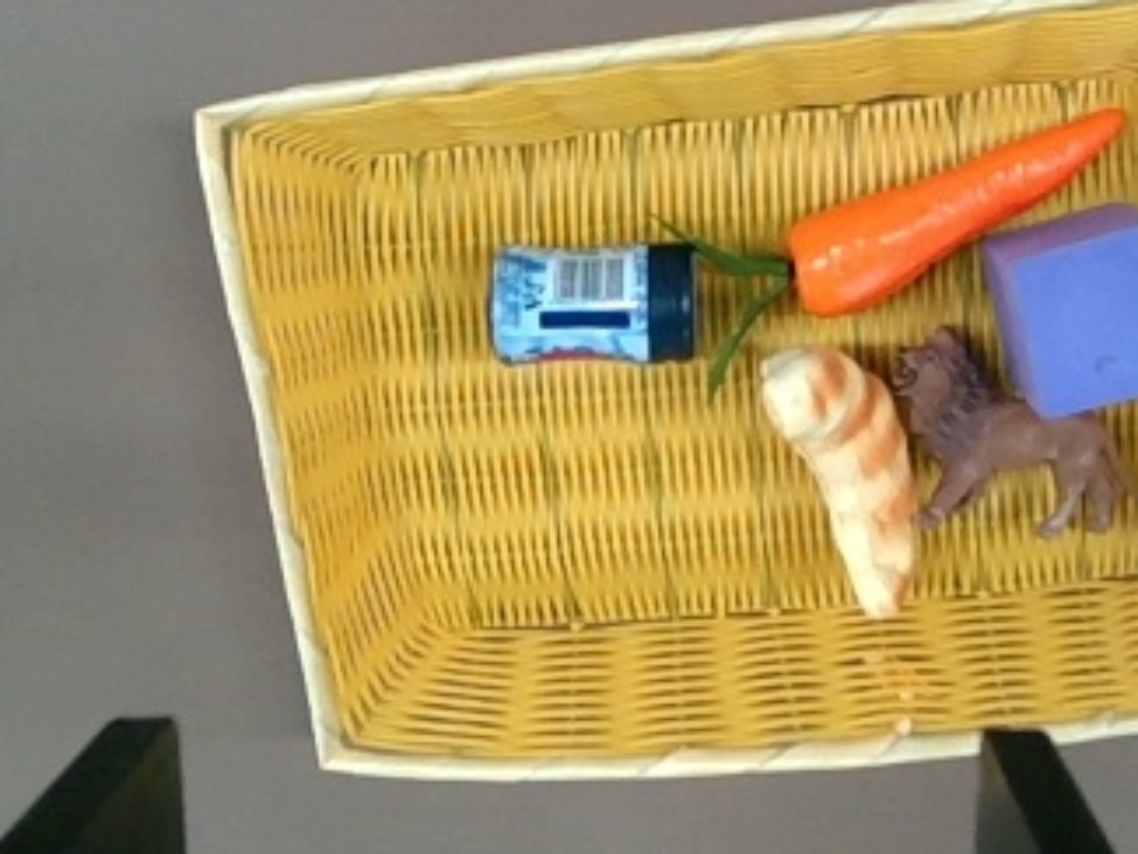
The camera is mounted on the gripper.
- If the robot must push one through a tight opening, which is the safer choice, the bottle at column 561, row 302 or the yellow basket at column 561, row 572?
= the bottle
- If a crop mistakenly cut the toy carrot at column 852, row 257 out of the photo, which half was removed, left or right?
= right
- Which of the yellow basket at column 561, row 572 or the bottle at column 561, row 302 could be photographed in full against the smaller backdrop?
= the bottle
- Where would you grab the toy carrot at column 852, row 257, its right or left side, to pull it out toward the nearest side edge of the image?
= right
